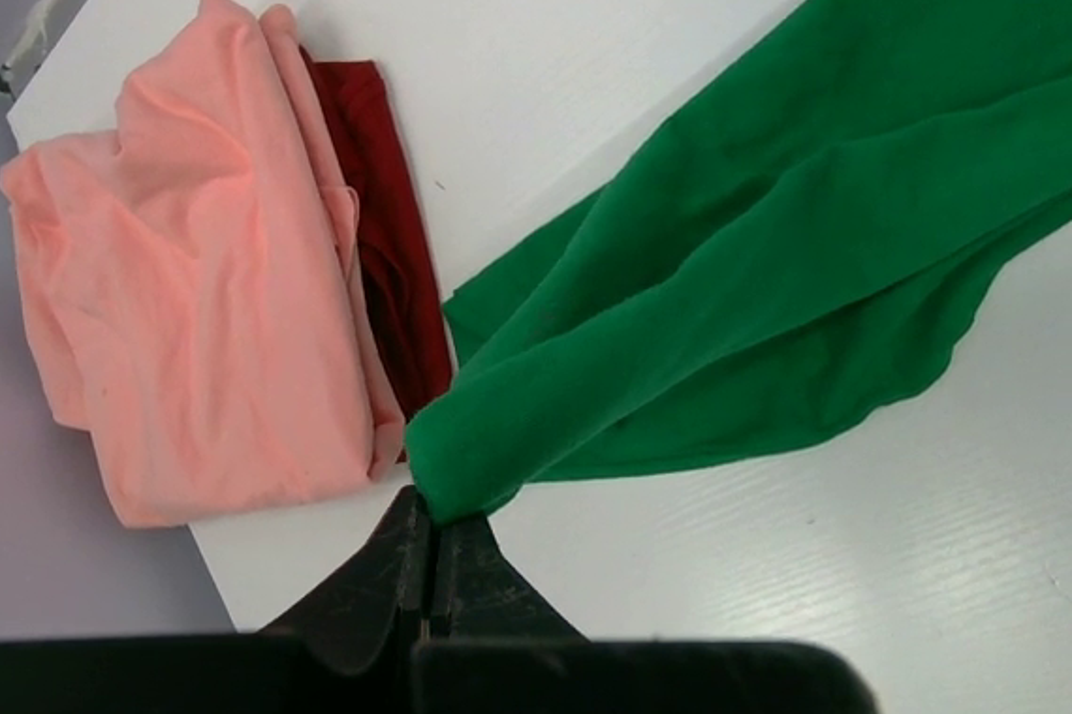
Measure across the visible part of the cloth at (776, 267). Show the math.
Physical size ≈ 13.6 cm
Edge pixels: (660, 127), (890, 403)
Size in the image = sqrt((890 - 660)^2 + (403 - 127)^2) = 359 px
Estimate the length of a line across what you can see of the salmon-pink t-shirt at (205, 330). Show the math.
Physical size ≈ 22.8 cm
Edge pixels: (149, 61), (243, 510)
Size in the image = sqrt((243 - 149)^2 + (510 - 61)^2) = 459 px
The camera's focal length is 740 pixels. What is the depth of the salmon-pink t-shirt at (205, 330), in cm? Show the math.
Distance from the camera = focal length * physical size / size in the image = 740 * 22.8 / 459 = 36.8 cm
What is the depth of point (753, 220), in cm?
24.0
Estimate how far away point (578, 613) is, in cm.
36.3
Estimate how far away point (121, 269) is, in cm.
40.6
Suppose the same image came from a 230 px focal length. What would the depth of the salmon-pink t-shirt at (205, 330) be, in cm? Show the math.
Distance from the camera = focal length * physical size / size in the image = 230 * 22.8 / 459 = 11.4 cm
